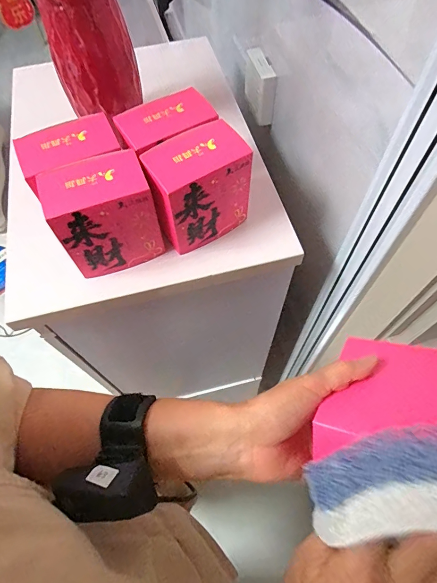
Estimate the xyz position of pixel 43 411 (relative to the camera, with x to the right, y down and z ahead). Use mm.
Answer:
(-140, 96, 293)

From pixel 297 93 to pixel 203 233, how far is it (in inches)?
11.76

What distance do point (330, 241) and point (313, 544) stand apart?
403 mm

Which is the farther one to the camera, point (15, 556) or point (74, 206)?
point (74, 206)

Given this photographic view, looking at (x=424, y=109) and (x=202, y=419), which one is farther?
(x=424, y=109)

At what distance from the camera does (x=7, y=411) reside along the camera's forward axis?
0.276 metres

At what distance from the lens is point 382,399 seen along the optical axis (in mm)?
262

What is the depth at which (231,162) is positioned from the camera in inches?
14.78

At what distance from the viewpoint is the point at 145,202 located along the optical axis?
1.223 feet

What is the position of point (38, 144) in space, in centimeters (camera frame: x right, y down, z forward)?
(-19.1, -15.6, 39.0)

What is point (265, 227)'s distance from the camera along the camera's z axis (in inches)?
18.61

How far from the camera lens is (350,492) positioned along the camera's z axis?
0.214 m

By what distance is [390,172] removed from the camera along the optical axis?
36.2 cm

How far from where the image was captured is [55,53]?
44.1 centimetres

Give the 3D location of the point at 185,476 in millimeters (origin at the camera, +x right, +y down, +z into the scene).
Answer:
(-23, 131, 259)

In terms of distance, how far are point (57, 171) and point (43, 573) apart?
335 millimetres

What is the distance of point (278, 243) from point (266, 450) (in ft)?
0.884

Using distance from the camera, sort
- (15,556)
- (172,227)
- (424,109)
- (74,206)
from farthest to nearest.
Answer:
(172,227)
(74,206)
(424,109)
(15,556)

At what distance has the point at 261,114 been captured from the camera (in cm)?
64.2

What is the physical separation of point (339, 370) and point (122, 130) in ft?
1.095

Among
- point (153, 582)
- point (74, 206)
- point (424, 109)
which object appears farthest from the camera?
point (74, 206)

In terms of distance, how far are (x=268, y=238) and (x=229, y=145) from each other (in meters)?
0.128

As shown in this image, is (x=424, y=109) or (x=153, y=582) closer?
(x=153, y=582)
